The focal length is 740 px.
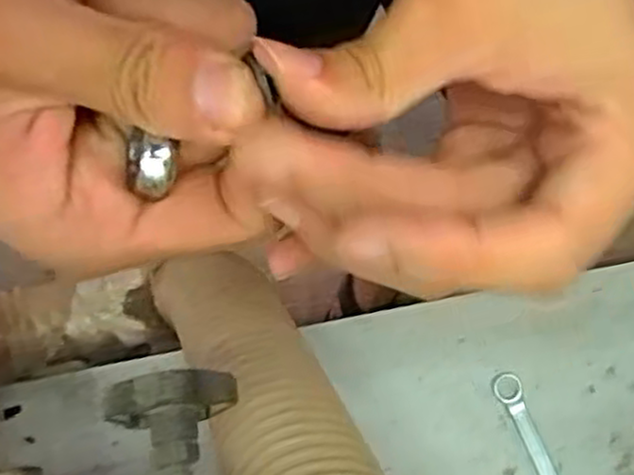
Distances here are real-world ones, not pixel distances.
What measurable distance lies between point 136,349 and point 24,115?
638mm

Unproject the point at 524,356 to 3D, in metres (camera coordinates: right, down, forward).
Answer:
(0.196, 0.113, 0.665)

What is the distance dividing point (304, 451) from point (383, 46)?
0.310 m

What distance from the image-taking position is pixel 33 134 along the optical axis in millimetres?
188

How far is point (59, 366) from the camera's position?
73.1 centimetres

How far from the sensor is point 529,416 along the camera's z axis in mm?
615

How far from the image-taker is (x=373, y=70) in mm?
176

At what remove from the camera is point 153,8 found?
19.9cm

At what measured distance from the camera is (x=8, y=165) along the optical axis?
189 millimetres

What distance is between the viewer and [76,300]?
76.3cm

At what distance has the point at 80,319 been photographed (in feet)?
2.492

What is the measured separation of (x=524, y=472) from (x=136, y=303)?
15.93 inches

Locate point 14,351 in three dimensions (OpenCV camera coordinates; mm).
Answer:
(-262, 105, 735)

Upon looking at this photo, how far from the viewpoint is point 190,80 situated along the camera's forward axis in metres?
0.173

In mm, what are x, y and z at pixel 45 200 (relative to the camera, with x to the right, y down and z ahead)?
(-61, -8, 191)

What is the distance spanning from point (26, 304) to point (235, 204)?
0.614 metres

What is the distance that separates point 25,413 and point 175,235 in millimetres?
611
